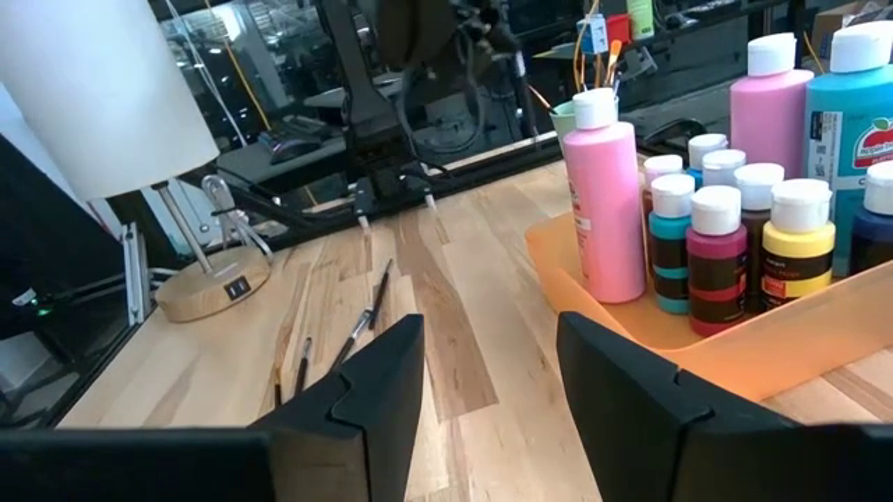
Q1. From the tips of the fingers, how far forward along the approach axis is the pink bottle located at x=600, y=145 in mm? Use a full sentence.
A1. Measured along the approach axis, the fingertips are short of the pink bottle located at x=600, y=145 by 216 mm.

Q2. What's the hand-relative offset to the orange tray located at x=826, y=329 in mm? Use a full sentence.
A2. Your fingertips get to the orange tray located at x=826, y=329 if you move the hand 186 mm right, 67 mm down and 112 mm forward.

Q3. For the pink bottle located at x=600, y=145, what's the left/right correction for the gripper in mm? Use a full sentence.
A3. The arm's lateral step to align the jaws with the pink bottle located at x=600, y=145 is 88 mm right.

